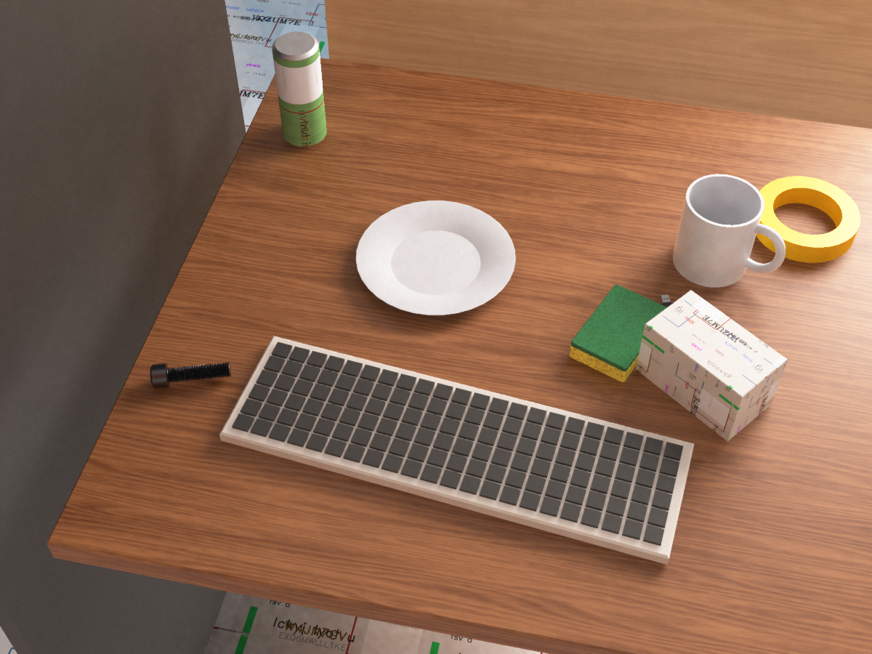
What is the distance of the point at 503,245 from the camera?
1276 mm

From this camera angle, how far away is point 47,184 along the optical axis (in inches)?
43.58

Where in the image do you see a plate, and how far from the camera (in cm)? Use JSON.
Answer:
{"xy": [435, 257], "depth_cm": 127.6}

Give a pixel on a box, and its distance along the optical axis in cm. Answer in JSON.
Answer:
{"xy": [710, 364], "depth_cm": 109.1}

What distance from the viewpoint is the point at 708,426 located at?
1130 millimetres

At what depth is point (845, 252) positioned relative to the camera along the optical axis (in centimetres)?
128.6

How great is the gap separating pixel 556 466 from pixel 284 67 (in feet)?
1.833

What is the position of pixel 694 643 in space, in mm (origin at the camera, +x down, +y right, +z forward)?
(268, 219, 985)

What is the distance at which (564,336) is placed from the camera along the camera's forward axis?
3.960 feet

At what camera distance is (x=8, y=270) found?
1.059 m

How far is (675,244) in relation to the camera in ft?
4.160

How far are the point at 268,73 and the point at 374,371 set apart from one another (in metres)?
1.855

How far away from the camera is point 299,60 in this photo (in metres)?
1.302

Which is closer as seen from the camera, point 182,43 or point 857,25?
point 182,43

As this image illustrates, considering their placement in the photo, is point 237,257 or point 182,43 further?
point 182,43

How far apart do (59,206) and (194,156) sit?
0.357 meters

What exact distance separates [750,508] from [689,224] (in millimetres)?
309

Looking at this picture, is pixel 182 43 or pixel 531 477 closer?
pixel 531 477

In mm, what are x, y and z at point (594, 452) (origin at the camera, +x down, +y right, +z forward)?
(118, 149, 1092)
